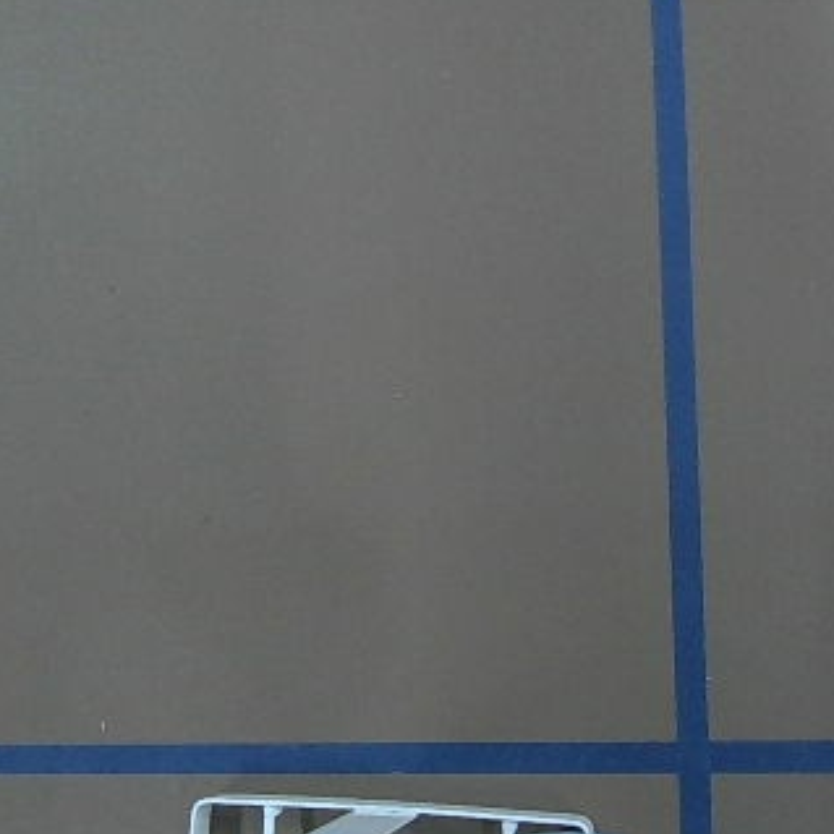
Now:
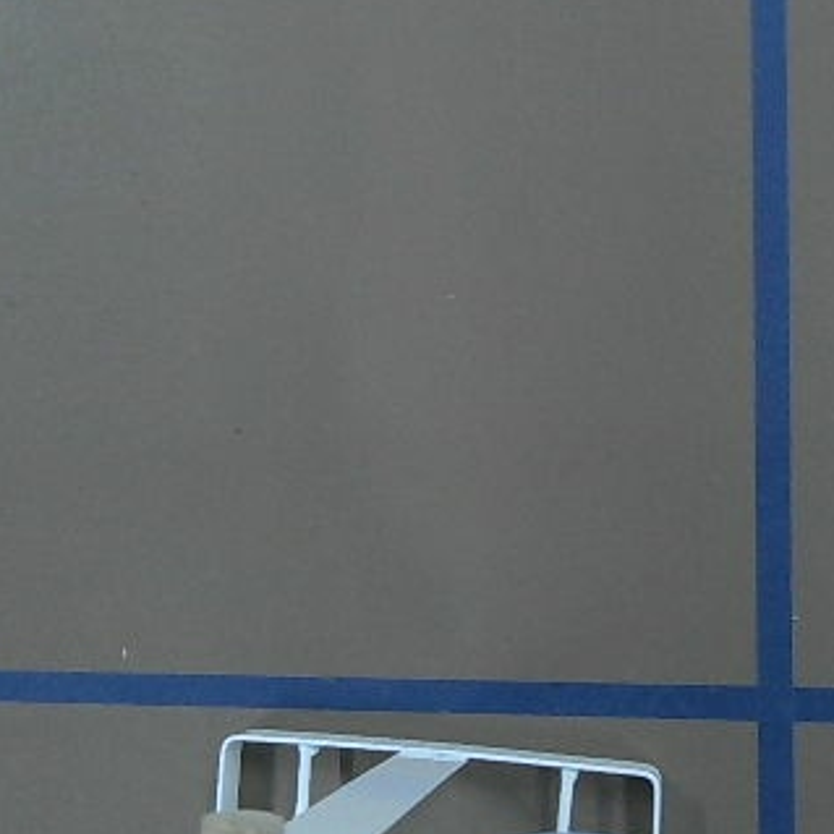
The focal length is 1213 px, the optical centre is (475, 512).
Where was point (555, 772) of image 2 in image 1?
[497, 824]
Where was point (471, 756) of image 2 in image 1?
[420, 812]
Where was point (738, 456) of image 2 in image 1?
[655, 534]
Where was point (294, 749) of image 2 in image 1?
[258, 810]
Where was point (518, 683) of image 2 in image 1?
[463, 744]
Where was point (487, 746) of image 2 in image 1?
[434, 802]
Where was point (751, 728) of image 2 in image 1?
[672, 779]
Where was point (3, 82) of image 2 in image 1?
out of view
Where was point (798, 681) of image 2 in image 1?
[713, 735]
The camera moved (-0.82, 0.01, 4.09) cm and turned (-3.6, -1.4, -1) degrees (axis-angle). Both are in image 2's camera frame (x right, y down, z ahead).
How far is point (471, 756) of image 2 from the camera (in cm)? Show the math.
Same point in image 1: (420, 812)
Lens distortion: small
Corrected for the turn = (420, 812) rotated by (3.6, 1.4, 1) degrees = (446, 731)
Shift in x = 446 - 471 = -25 px
Pixels from centre = 446 - 475 = -29 px
Depth = (focal length * move right - pixels from centre * move ahead) / shift = (1213 * (-0.82) - (-29) * 4.09) / (-25) = (-994.66 - (-118.61)) / (-25) = -876.05 / (-25) = 35.0 cm
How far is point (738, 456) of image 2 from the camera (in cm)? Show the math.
Same point in image 1: (655, 534)
Lens distortion: small
Corrected for the turn = (655, 534) rotated by (3.6, 1.4, 1) degrees = (686, 461)
Shift in x = 686 - 738 = -52 px
Pixels from centre = 686 - 475 = 211 px
Depth = (focal length * move right - pixels from centre * move ahead) / shift = (1213 * (-0.82) - 211 * 4.09) / (-52) = (-994.66 - 862.99) / (-52) = -1857.65 / (-52) = 35.7 cm
